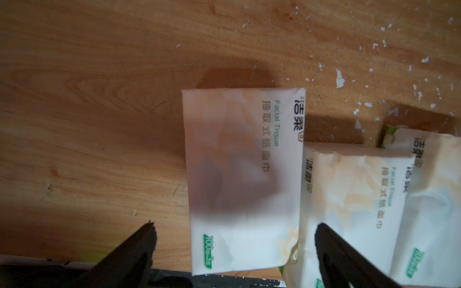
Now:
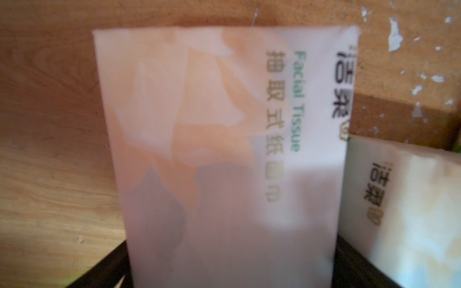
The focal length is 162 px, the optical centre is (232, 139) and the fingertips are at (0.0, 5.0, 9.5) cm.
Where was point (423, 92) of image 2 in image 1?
[360, 113]
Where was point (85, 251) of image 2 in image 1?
[137, 221]
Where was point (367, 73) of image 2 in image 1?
[324, 101]
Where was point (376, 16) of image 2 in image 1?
[327, 67]
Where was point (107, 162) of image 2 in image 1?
[158, 158]
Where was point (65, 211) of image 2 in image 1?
[126, 192]
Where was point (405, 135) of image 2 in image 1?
[351, 140]
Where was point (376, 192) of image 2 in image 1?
[308, 175]
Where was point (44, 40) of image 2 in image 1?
[125, 81]
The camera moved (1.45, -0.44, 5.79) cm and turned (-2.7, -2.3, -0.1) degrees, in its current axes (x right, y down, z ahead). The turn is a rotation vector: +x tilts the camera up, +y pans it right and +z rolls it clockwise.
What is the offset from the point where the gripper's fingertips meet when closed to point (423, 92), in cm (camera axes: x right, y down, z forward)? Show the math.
Same point in image 1: (360, 113)
Lens distortion: small
Corrected for the turn = (360, 113) rotated by (2.7, 2.3, 0.1) degrees = (372, 104)
Disparity in x = 372 − 423 = -51 px
Pixels from centre = 372 − 232 = 140 px
Depth = (focal length × move right − pixels from centre × move ahead) / disparity = (162 × 1.45 − 140 × 5.79) / (-51) = (234.9 − 810.6) / (-51) = -575.7 / (-51) = 11.3 cm
Right of the camera ≈ 13.5 cm
Down from the camera ≈ -3.1 cm
Offset = (right, down, depth) − fingertips = (13.5, -3.1, 11.3) − (0.0, 5.0, 9.5) = (13.5, -8.1, 1.8) cm
Is that point where the fingertips would close? no
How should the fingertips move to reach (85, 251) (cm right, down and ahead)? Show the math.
Same point in image 1: (137, 221)
Lens distortion: small
Corrected for the turn = (137, 221) rotated by (2.7, 2.3, 0.1) degrees = (147, 210)
Disparity in x = 147 − 85 = 62 px
Pixels from centre = 147 − 232 = -85 px
Depth = (focal length × move right − pixels from centre × move ahead) / disparity = (162 × 1.45 − (-85) × 5.79) / 62 = (234.9 − (-492.15)) / 62 = 727.05 / 62 = 11.7 cm
Right of the camera ≈ -10.7 cm
Down from the camera ≈ 7.6 cm
Offset = (right, down, depth) − fingertips = (-10.7, 7.6, 11.7) − (0.0, 5.0, 9.5) = (-10.7, 2.6, 2.2) cm
Is that point where the fingertips would close? no
